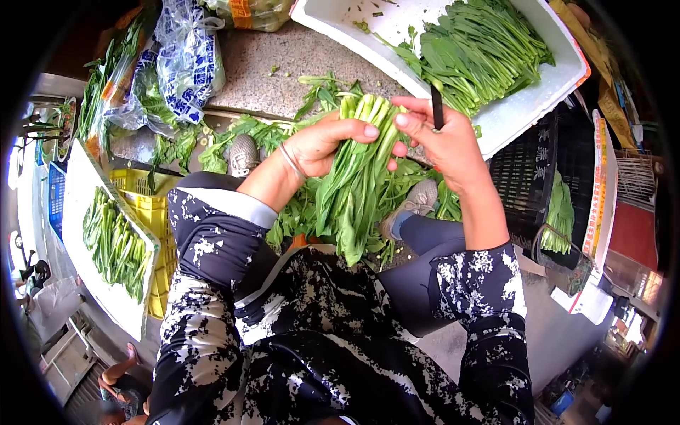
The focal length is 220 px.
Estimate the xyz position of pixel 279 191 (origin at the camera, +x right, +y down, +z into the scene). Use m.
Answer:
(-0.073, -0.037, 0.251)

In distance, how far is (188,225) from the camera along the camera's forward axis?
0.24 meters

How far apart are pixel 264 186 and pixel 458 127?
0.22m

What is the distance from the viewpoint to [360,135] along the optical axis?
20.1 centimetres

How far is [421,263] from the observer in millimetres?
383

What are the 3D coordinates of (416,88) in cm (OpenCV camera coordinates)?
(15.5, -27.5, 36.8)

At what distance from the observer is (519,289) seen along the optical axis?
21.4 centimetres

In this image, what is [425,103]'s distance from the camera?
208mm

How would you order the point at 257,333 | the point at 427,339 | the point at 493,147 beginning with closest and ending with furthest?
1. the point at 257,333
2. the point at 493,147
3. the point at 427,339

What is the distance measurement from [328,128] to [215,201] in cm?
15.9

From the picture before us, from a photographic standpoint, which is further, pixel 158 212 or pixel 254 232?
pixel 158 212

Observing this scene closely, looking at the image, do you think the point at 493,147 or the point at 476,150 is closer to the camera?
the point at 476,150

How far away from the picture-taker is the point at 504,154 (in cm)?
52.4

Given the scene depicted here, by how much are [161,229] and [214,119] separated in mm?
431

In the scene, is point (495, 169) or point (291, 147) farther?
point (495, 169)

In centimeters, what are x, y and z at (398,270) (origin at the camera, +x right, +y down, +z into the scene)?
(11.5, 9.8, 42.6)

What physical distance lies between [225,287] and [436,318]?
327mm

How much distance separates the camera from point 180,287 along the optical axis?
0.631 ft

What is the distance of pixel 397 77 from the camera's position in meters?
0.37

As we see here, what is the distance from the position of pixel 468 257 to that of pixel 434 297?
0.394 ft

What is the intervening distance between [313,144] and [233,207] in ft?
0.38

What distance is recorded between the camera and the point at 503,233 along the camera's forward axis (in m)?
0.20

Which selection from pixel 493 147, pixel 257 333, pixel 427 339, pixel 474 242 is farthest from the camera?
pixel 427 339
